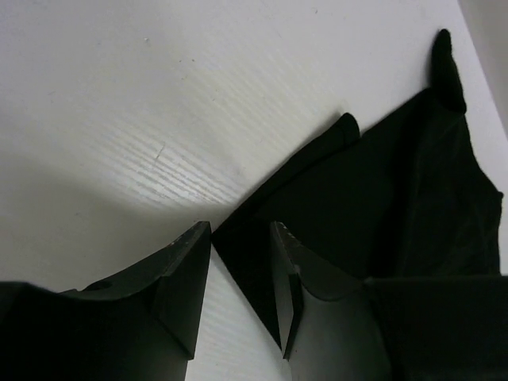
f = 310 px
1. Along the approach vector, what's the offset from the TCP to the black garment at <398, 202>? Spell it out.
Seven centimetres
2. Say whether the arm needs to shift left or right to align with the black garment at <398, 202>.
Right
